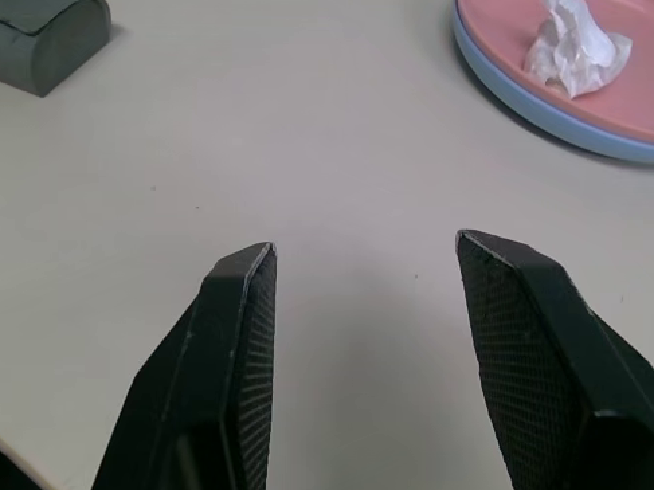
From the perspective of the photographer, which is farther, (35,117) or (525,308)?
(35,117)

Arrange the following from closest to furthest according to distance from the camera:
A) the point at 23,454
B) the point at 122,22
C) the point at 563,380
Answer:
the point at 563,380 → the point at 23,454 → the point at 122,22

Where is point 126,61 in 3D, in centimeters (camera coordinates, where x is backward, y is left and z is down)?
(-27.3, 10.5, -9.7)

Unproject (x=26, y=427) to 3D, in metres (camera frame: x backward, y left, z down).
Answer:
(-0.160, 0.092, 0.056)

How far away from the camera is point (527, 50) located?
1.108ft

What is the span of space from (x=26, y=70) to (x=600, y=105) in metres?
0.310

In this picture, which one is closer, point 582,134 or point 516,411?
point 516,411

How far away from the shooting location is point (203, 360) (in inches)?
2.54

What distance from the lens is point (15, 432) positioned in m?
0.159

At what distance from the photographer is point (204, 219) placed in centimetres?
21.9

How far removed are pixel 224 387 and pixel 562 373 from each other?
0.039 meters

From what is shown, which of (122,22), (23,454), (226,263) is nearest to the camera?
(226,263)

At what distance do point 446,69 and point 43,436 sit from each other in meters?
0.283

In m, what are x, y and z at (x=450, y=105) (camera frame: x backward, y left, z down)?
(-0.299, -0.070, -0.079)

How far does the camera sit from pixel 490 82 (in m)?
0.292

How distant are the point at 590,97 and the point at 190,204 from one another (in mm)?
248

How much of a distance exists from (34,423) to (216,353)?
13.0 centimetres

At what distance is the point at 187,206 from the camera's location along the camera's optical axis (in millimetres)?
222

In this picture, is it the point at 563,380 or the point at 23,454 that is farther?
the point at 23,454

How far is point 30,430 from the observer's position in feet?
0.525

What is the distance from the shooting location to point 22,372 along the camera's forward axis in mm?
169

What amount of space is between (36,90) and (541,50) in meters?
0.276

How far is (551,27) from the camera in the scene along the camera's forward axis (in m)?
0.307
